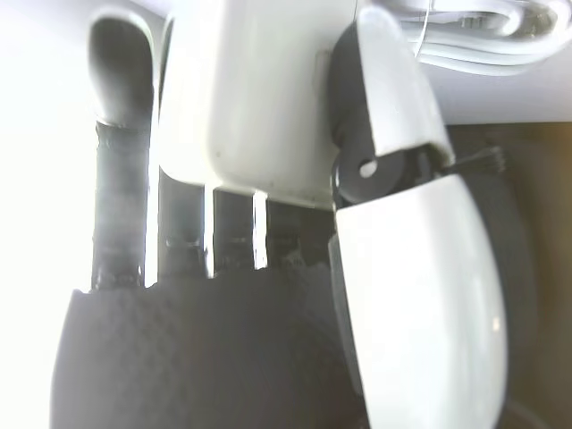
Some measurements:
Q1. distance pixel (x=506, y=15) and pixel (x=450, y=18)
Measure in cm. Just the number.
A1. 3.2

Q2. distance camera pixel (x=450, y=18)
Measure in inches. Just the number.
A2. 6.9

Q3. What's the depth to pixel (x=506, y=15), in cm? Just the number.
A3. 16.5

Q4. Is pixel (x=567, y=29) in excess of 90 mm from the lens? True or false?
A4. true

